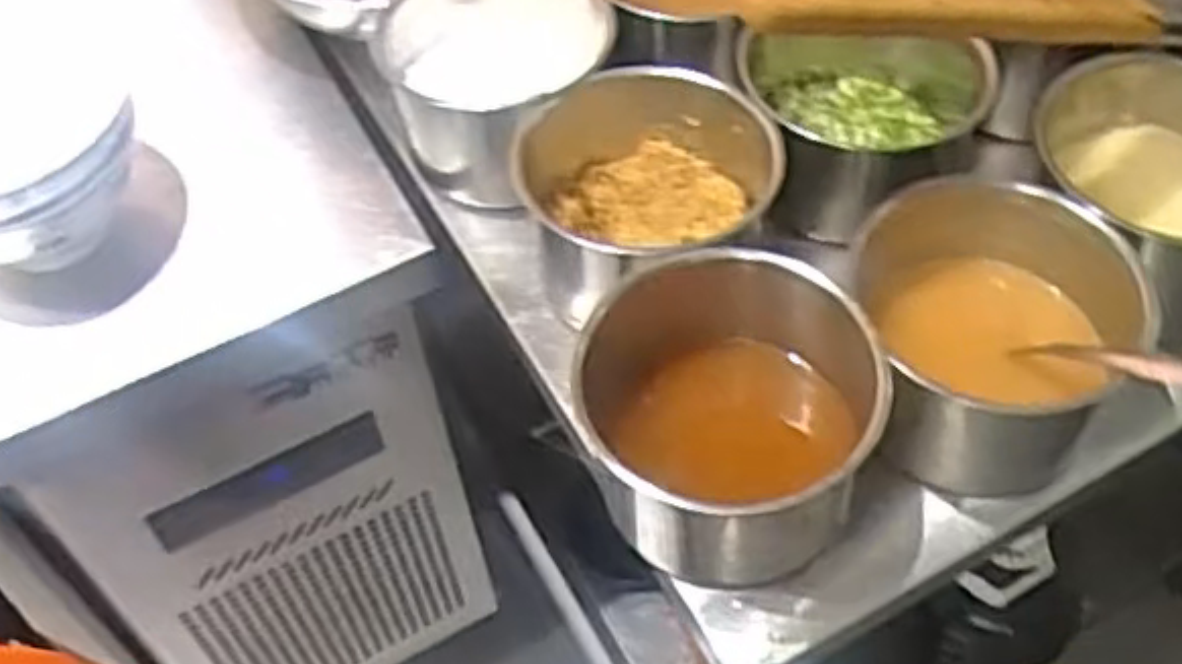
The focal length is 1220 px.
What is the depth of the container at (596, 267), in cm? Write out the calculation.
Endpoints: (538, 262), (778, 128)
Real size: about 18.8 cm
Size in the image = sqrt((778 - 538)^2 + (262 - 128)^2) = 275 px
Distance from the camera = focal length * real size / size in the image = 1220 * 18.8 / 275 = 83.4 cm
